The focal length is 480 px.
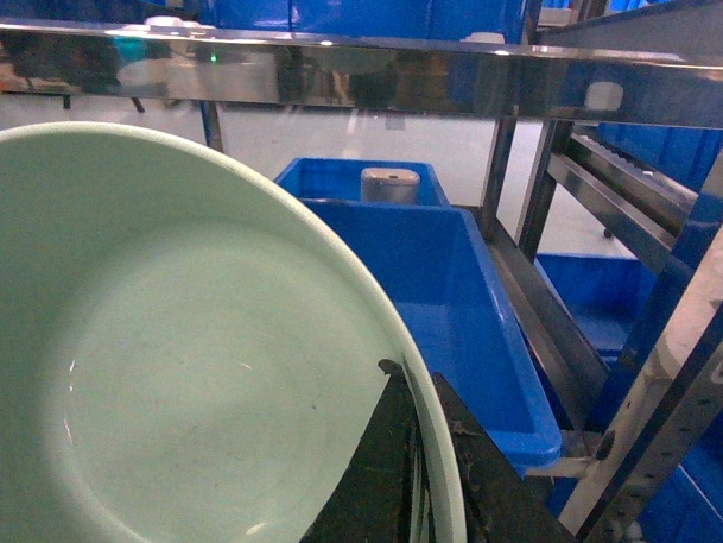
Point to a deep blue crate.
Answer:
(460, 304)

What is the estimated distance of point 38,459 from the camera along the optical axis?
11.3cm

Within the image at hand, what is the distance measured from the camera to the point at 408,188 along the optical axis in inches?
40.77

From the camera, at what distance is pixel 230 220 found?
9.7cm

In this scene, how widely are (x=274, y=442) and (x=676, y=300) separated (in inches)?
17.09

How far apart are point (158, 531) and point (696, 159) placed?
2.976ft

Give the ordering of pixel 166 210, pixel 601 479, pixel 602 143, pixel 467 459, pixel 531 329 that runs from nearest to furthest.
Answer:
pixel 467 459 < pixel 166 210 < pixel 601 479 < pixel 531 329 < pixel 602 143

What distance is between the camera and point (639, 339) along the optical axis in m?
0.467

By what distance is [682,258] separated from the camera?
1.357 feet

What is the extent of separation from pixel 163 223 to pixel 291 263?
2.9 cm

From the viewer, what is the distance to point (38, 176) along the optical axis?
0.084m

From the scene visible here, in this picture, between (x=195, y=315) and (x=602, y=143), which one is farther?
(x=602, y=143)

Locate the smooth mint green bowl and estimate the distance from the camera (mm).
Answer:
[188, 376], 113 mm

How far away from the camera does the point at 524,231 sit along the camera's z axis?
1.130 m

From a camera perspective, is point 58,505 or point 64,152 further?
point 58,505

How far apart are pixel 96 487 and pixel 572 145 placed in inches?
42.40

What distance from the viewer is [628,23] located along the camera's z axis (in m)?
0.575

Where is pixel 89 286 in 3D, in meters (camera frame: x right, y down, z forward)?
(-0.063, 0.004, 0.111)

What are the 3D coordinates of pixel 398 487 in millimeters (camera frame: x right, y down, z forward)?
(5, 31, 67)
